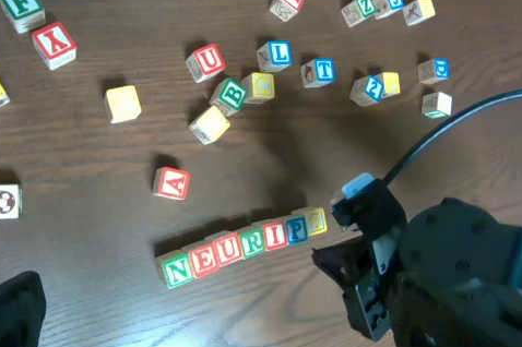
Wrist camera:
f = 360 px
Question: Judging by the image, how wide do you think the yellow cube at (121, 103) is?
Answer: 3.2 centimeters

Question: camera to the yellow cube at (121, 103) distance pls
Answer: 36.2 centimeters

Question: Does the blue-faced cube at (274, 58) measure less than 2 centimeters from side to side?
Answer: no

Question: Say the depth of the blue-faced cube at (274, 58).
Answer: 43.6 centimeters

